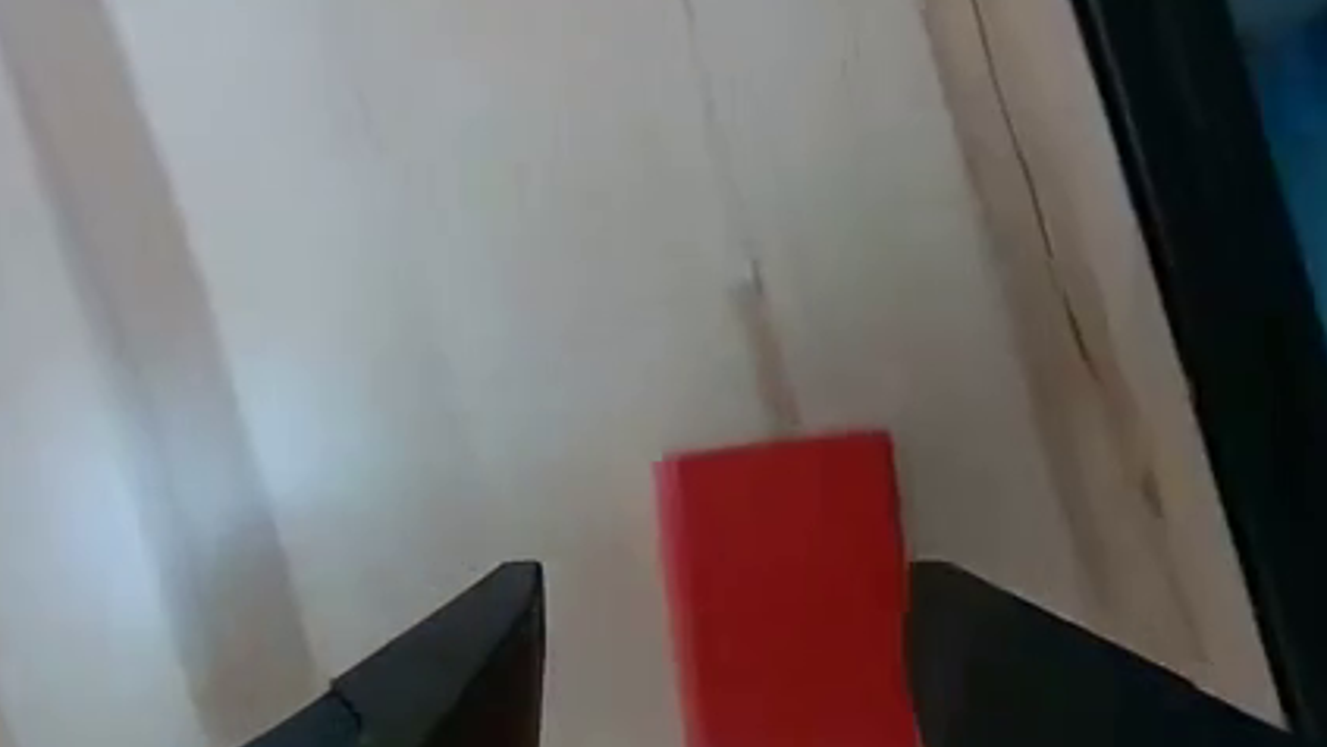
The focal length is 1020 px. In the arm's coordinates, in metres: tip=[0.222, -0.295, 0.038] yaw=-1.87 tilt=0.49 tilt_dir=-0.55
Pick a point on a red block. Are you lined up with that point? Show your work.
Red block: at (795, 707)
Going straight down, the gripper lands at: (689, 605)
Error right in the image ≈ 0.012 m
Error up in the image ≈ -0.013 m
Image right, in the arm's axes = (cos(yaw), sin(yaw)) = (cos(-1.87), sin(-1.87)) = (-0.295, -0.956)
Image up, in the arm's axes = (-sin(yaw), cos(yaw)) = (0.956, -0.295)
Move = error right × image right + error up × image up = 0.012 × (-0.295, -0.956) + (-0.013) × (0.956, -0.295) = (-0.016, -0.008) m
New position = tip + move = (0.222, -0.295) + (-0.016, -0.008) = (0.206, -0.303) m
Distance to move = √((-0.016)² + (-0.008)²) = 0.018 m
Lined up (within 0.02 m)? 0.018 < 0.02, so yes
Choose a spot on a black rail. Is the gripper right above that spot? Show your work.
Black rail: at (1209, 331)
Going straight down, the gripper lands at: (689, 605)
Error right in the image ≈ 0.076 m
Error up in the image ≈ 0.037 m
Image right, in the arm's axes = (cos(yaw), sin(yaw)) = (cos(-1.87), sin(-1.87)) = (-0.295, -0.956)
Image up, in the arm's axes = (-sin(yaw), cos(yaw)) = (0.956, -0.295)
Move = error right × image right + error up × image up = 0.076 × (-0.295, -0.956) + 0.037 × (0.956, -0.295) = (0.013, -0.084) m
New position = tip + move = (0.222, -0.295) + (0.013, -0.084) = (0.235, -0.379) m
Distance to move = √(0.013² + (-0.084)²) = 0.085 m
Lined up (within 0.02 m)? 0.085 ≥ 0.02, so no
